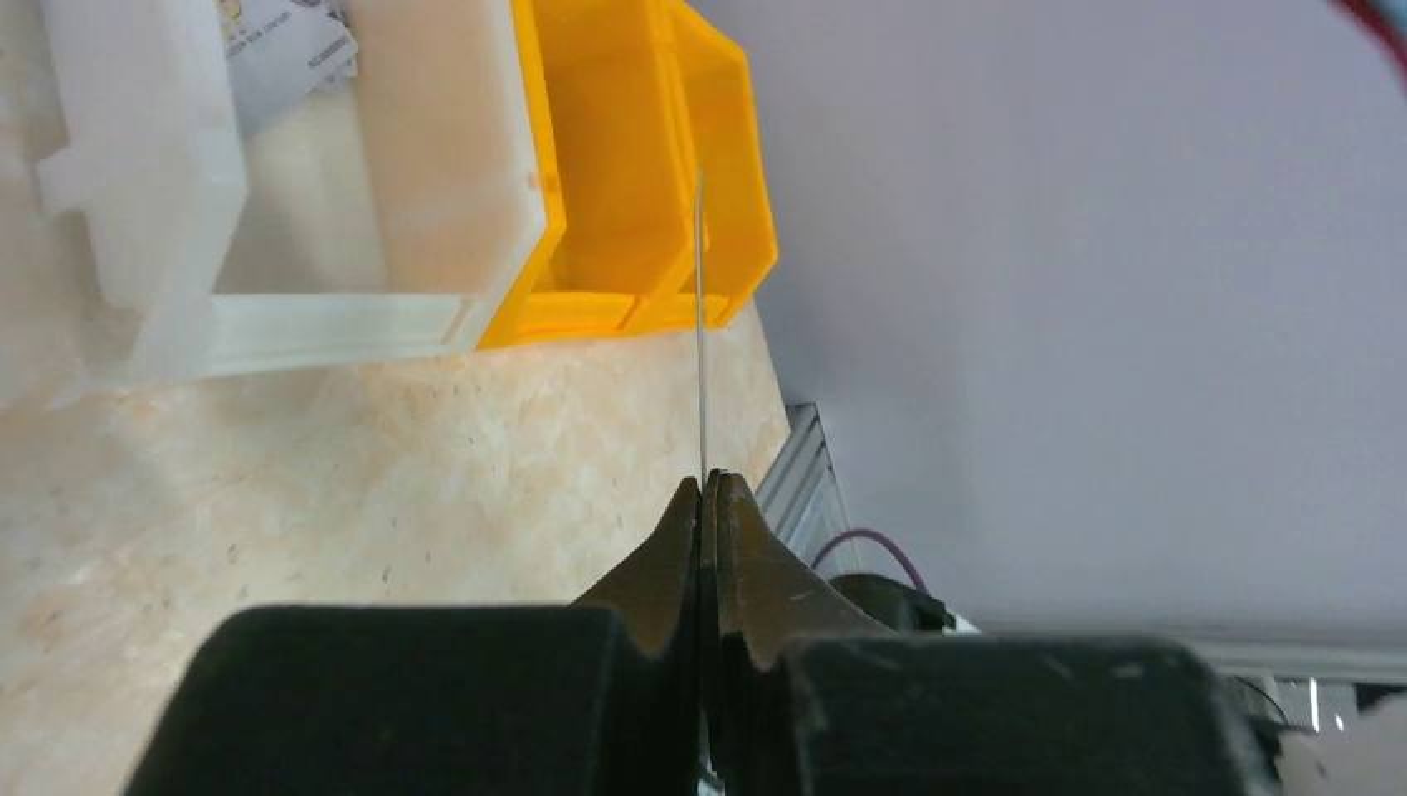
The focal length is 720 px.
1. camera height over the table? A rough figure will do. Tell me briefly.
It's 25 cm up.
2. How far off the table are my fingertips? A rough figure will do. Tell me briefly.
The tips are 18 cm up.
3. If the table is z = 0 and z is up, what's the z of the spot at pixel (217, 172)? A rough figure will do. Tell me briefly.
It's 8 cm up.
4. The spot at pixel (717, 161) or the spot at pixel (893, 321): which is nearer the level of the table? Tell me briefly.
The spot at pixel (717, 161) is lower.
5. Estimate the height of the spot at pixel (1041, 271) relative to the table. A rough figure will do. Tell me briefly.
It's 23 cm up.
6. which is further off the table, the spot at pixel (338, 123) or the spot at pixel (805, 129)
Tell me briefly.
It's the spot at pixel (805, 129).
